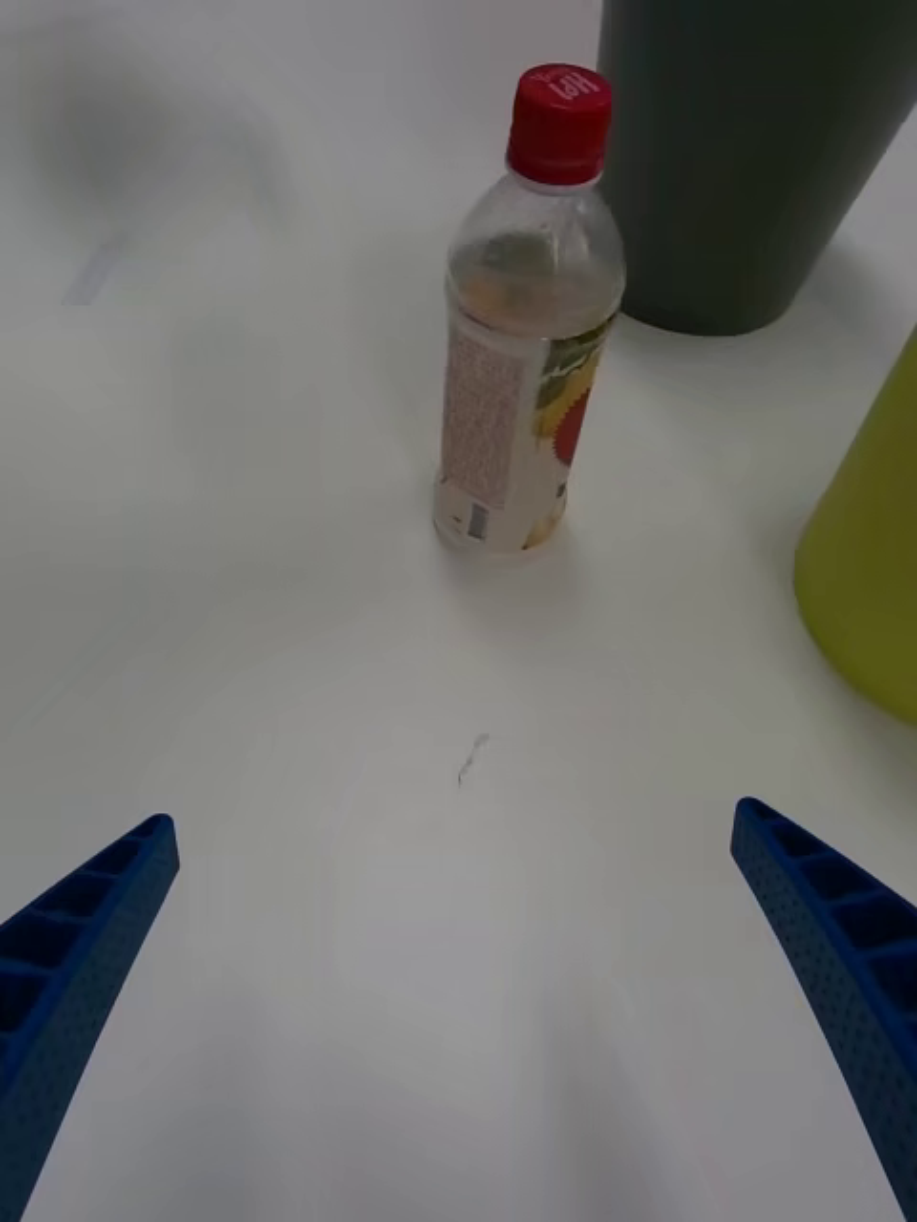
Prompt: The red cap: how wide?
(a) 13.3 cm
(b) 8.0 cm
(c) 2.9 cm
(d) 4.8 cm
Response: c

